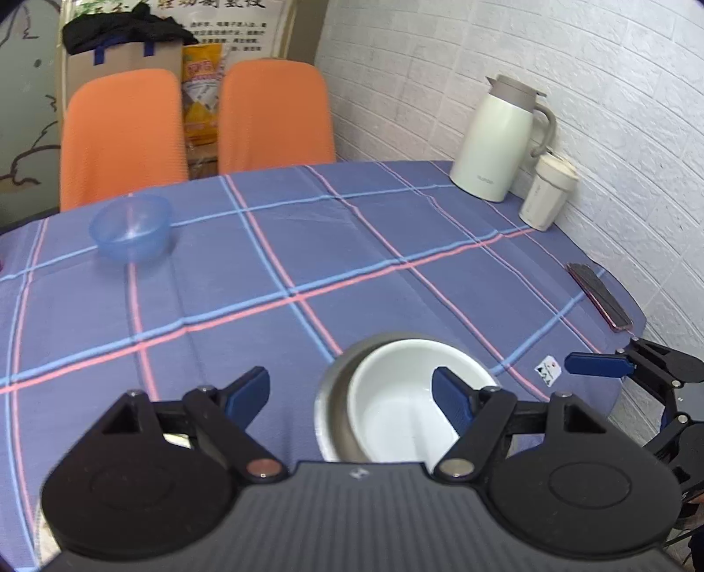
| the point at (456,537) z-depth | 1.6 inches |
| estimated depth of the point at (508,130) | 21.0 inches |
| estimated depth of the point at (604,189) | 19.7 inches |
| real distance the point at (456,537) to the point at (604,189) | 27.6 inches |
| far object the point at (338,112) vs the point at (204,73) | the point at (338,112) |
